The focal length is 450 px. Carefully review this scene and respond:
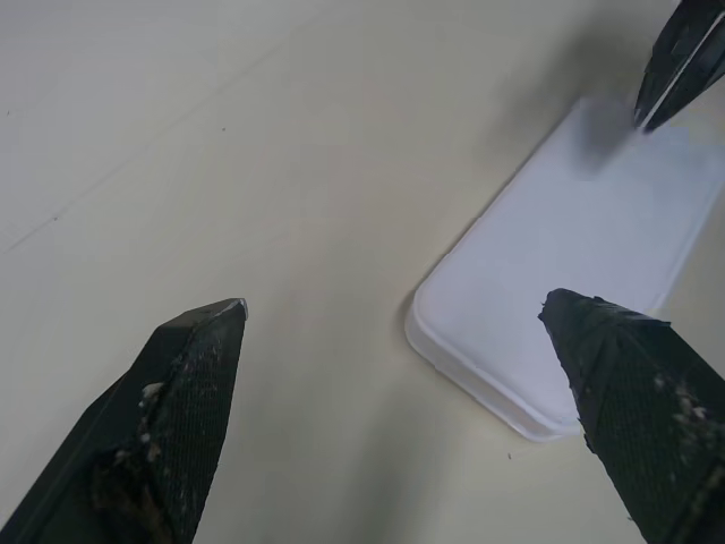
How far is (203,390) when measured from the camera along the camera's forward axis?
0.075 m

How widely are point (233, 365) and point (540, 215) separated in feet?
0.643

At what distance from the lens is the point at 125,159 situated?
265 millimetres

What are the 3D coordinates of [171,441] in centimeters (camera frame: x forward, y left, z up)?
(6.4, 2.7, -2.4)

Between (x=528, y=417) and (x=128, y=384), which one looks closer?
(x=128, y=384)

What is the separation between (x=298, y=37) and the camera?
1.075 ft

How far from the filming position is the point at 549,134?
271 millimetres

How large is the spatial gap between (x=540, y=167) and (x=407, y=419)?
0.159 meters

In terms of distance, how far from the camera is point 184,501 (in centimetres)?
6.7

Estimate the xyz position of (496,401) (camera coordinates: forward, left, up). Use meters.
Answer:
(0.200, -0.060, -0.057)

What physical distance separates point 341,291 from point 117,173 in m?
0.153

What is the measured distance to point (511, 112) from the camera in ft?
0.920

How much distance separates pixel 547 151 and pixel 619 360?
212 mm

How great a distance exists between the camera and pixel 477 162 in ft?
0.851

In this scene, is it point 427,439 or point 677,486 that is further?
point 427,439

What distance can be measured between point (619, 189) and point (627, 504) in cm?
22.2

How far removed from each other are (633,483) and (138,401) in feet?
0.250

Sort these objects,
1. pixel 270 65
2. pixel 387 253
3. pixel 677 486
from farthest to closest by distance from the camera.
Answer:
pixel 270 65 > pixel 387 253 > pixel 677 486

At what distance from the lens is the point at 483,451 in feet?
0.628

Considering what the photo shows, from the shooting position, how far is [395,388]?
0.661ft

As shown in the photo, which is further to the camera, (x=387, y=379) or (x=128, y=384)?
(x=387, y=379)

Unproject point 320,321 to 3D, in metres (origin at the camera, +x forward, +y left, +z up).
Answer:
(0.213, 0.020, -0.022)

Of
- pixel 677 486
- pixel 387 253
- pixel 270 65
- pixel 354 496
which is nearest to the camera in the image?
pixel 677 486
